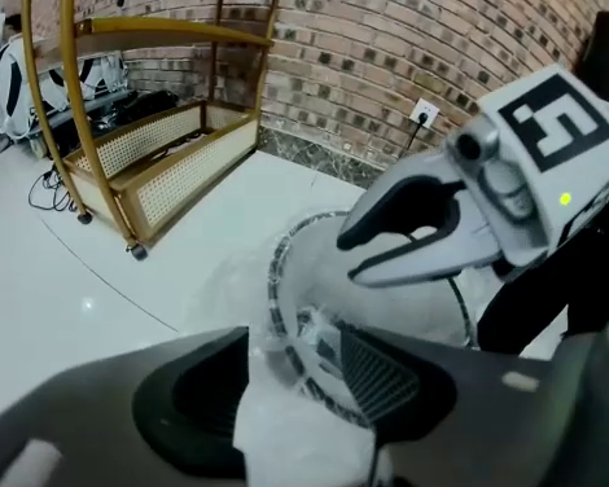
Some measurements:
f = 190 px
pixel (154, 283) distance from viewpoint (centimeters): 35.8
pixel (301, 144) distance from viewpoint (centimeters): 78.1
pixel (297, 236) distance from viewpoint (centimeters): 21.2
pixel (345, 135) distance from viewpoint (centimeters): 72.7
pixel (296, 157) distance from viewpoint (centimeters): 82.6
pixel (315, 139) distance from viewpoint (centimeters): 76.7
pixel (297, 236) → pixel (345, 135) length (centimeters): 69.4
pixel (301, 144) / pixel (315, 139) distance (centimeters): 6.5
